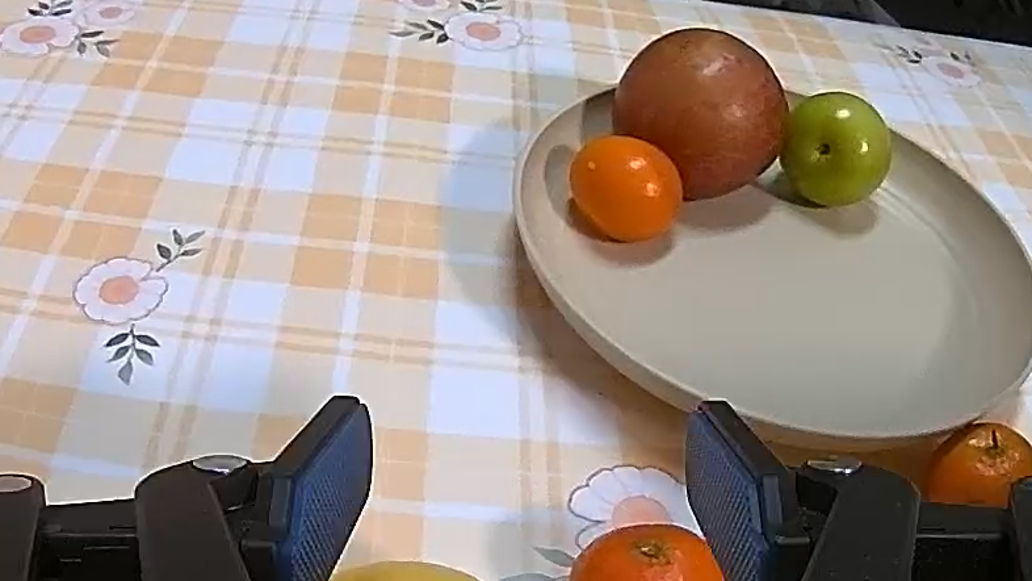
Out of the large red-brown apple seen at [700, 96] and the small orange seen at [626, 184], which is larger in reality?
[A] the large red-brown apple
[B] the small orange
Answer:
A
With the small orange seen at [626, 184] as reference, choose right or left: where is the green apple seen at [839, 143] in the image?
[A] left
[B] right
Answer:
B
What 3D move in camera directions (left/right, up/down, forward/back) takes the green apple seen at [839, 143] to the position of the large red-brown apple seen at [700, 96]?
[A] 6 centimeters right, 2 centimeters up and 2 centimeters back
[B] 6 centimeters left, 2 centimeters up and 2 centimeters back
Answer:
B
